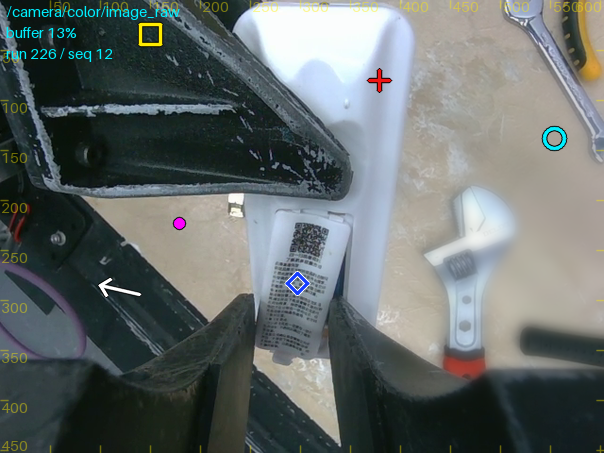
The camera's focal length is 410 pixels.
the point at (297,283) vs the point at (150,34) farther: the point at (297,283)
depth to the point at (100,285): 39 cm
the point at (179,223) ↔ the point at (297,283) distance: 26 cm
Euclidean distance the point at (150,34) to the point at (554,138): 29 cm
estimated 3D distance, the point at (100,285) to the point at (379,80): 37 cm
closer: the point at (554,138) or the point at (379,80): the point at (379,80)
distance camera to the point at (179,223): 37 cm
